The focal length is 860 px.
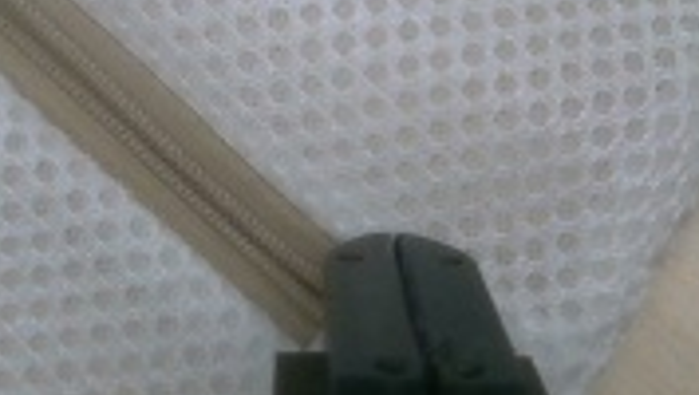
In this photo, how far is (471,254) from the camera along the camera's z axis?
0.333ft

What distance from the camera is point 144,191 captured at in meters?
0.10

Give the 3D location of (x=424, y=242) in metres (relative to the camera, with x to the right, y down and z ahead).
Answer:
(0.008, 0.005, 0.097)

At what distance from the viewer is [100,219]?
10.0 cm

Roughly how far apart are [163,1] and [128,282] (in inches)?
1.34

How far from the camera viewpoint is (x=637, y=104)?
103mm

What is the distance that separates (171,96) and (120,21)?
11mm

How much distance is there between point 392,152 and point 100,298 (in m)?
0.04

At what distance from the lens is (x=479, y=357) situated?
0.07 m

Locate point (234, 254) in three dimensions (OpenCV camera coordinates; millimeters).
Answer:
(-13, 7, 100)

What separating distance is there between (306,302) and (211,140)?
0.073 ft

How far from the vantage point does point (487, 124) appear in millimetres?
102

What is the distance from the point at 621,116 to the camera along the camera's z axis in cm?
10.3

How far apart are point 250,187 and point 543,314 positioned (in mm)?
37

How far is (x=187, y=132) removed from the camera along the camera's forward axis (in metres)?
0.10

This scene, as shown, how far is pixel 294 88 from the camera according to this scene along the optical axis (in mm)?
103

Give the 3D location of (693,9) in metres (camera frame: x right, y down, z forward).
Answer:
(0.041, -0.022, 0.105)

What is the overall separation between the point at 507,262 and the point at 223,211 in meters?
0.03
